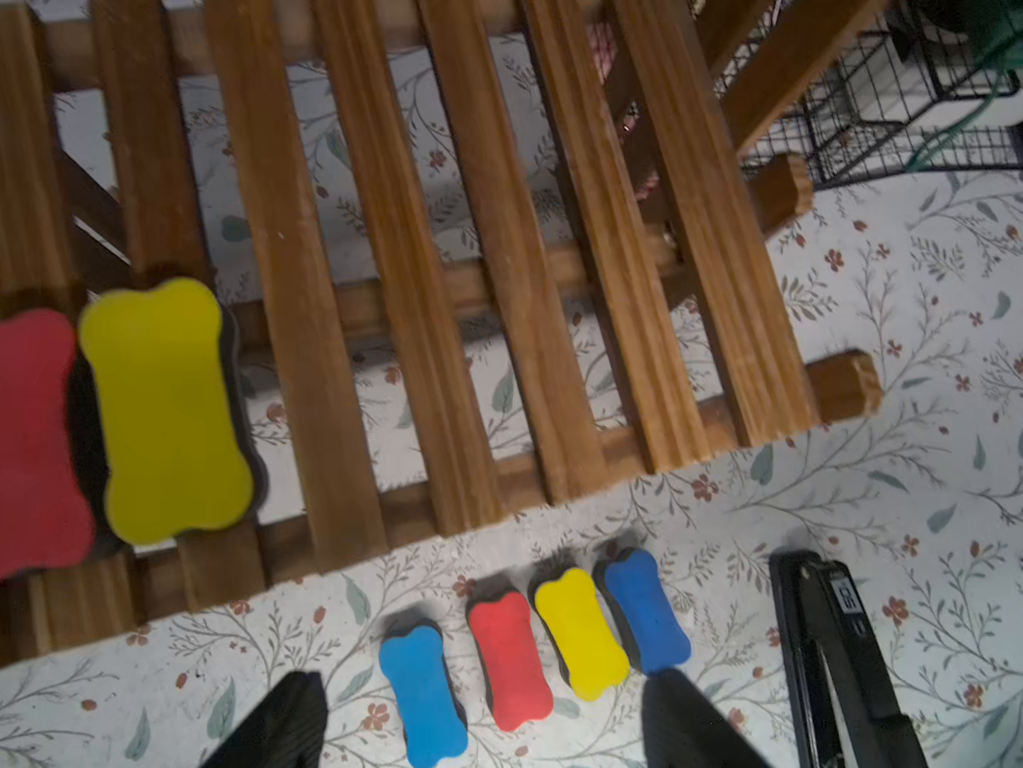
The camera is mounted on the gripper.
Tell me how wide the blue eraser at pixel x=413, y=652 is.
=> 3.1 centimetres
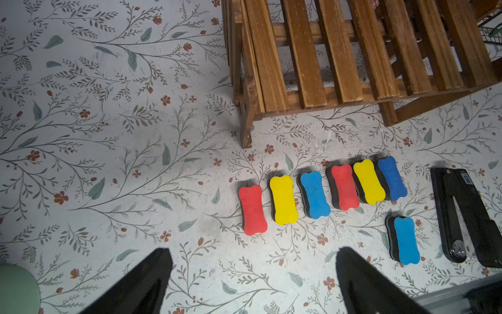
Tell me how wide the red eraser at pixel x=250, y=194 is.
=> 3.1 centimetres
